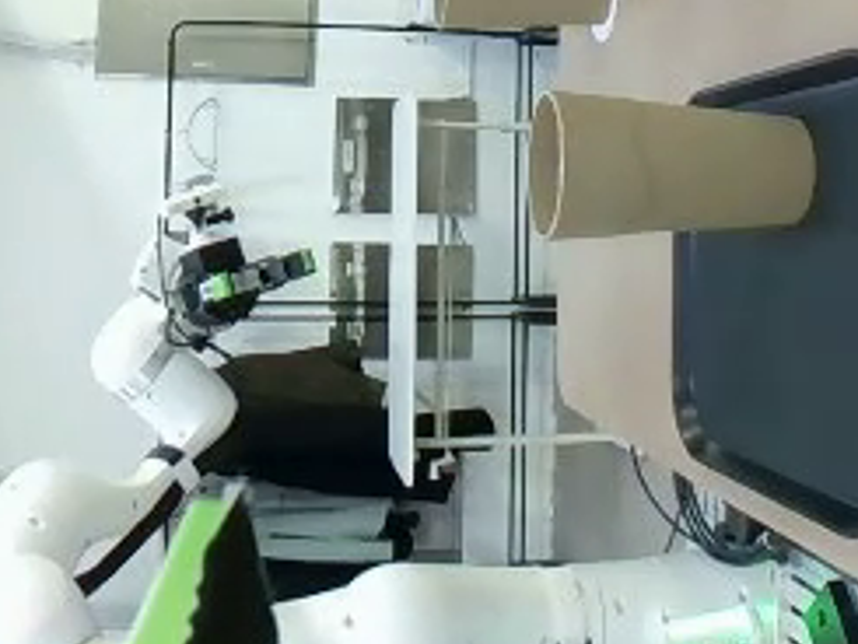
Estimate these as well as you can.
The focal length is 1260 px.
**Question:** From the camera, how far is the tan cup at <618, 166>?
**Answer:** roughly 68.7 centimetres

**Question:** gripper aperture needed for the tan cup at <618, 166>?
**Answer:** roughly 7.0 centimetres

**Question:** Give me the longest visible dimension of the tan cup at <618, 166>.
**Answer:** roughly 16.9 centimetres

